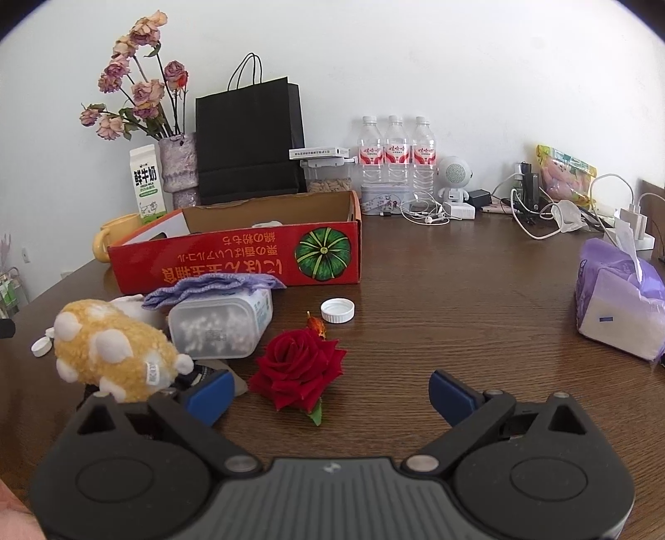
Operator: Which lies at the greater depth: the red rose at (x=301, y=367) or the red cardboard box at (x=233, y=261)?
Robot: red cardboard box
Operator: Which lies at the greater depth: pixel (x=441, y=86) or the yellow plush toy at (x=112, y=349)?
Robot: pixel (x=441, y=86)
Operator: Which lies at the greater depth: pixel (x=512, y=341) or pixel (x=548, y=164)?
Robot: pixel (x=548, y=164)
